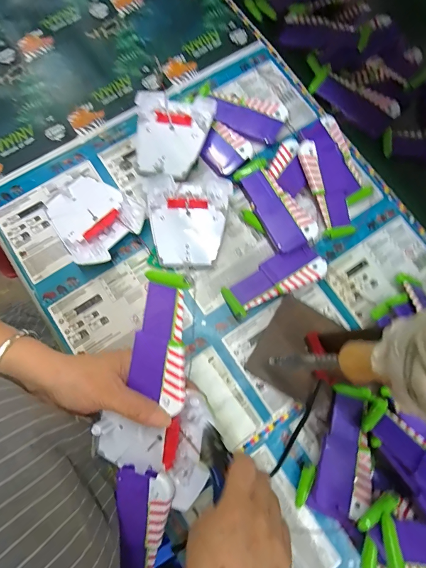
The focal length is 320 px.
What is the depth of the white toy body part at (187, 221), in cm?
38.8
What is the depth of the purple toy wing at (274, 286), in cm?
38.2
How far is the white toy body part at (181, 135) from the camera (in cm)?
41.2
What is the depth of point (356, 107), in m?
0.438
